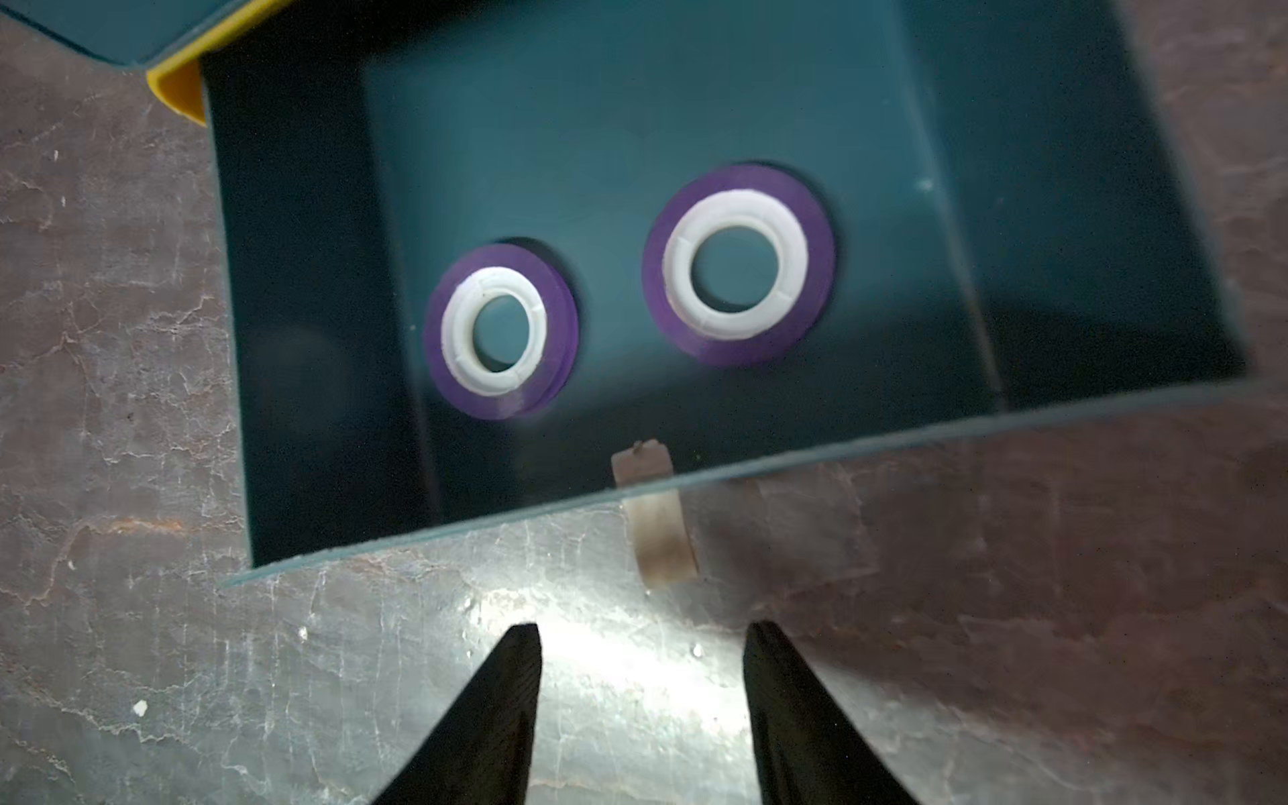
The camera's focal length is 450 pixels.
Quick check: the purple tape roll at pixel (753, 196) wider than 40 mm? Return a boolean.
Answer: True
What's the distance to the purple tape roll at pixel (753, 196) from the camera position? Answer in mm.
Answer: It's roughly 130 mm from the lens.
